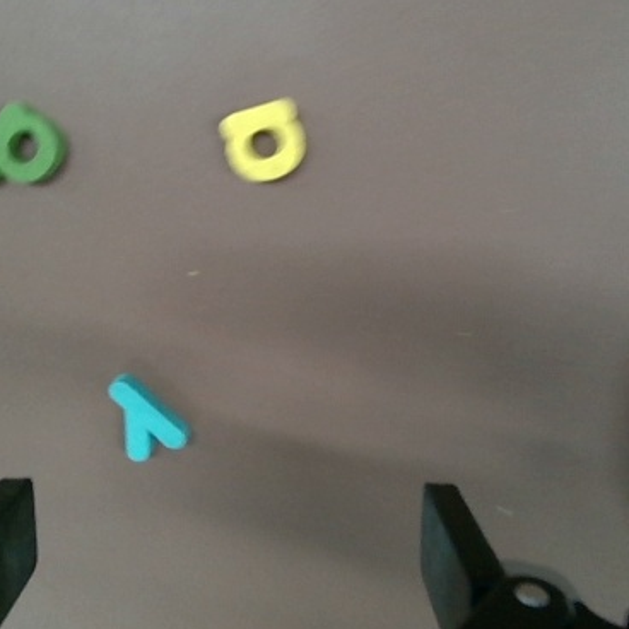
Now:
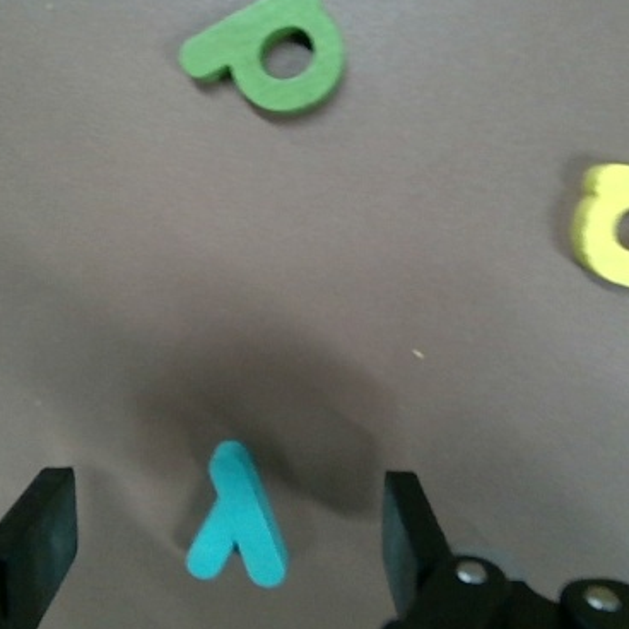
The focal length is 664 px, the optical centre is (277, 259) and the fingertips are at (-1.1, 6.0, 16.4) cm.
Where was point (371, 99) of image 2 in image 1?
[87, 145]
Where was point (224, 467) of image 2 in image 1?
[119, 391]
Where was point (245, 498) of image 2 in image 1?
[139, 403]
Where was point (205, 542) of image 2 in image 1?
[133, 439]
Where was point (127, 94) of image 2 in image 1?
out of view
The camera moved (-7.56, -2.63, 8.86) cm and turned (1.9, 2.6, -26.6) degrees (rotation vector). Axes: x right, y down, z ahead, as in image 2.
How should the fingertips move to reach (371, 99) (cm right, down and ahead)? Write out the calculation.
Same point in image 1: (87, 145)
Lens distortion: small
Corrected for the turn = (87, 145) rotated by (-1.9, -2.6, 26.6) degrees = (123, 86)
Shift in x = 123 - 371 = -248 px
Pixels from centre = 123 - 277 = -154 px
Depth = (focal length × move right - pixels from centre × move ahead) / shift = (664 × (-7.56) - (-154) × 8.86) / (-248) = (-5019.84 - (-1364.44)) / (-248) = -3655.4 / (-248) = 14.7 cm
Right of the camera = (x - centre x) × depth / focal length = (371 - 277) × 14.7 / 664 = 2.1 cm
Down from the camera = (y - centre y) × depth / focal length = (99 - 259) × 14.7 / 664 = -3.5 cm
From the fingertips = (right, down, depth) - fingertips = (2.1, -3.5, 14.7) - (-1.1, 6.0, 16.4) = (3.2, -9.5, -1.7) cm
Would closing now pinch that exact spot? no
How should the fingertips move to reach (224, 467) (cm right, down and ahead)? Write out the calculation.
Same point in image 1: (119, 391)
Lens distortion: small
Corrected for the turn = (119, 391) rotated by (-1.9, -2.6, 26.6) degrees = (38, 322)
Shift in x = 38 - 224 = -186 px
Pixels from centre = 38 - 277 = -239 px
Depth = (focal length × move right - pixels from centre × move ahead) / shift = (664 × (-7.56) - (-239) × 8.86) / (-186) = (-5019.84 - (-2117.54)) / (-186) = -2902.3 / (-186) = 15.6 cm
Right of the camera = (x - centre x) × depth / focal length = (224 - 277) × 15.6 / 664 = -1.2 cm
Down from the camera = (y - centre y) × depth / focal length = (467 - 259) × 15.6 / 664 = 4.9 cm
From the fingertips = (right, down, depth) - fingertips = (-1.2, 4.9, 15.6) - (-1.1, 6.0, 16.4) = (-0.1, -1.1, -0.8) cm
Would closing now pinch that exact spot? maybe
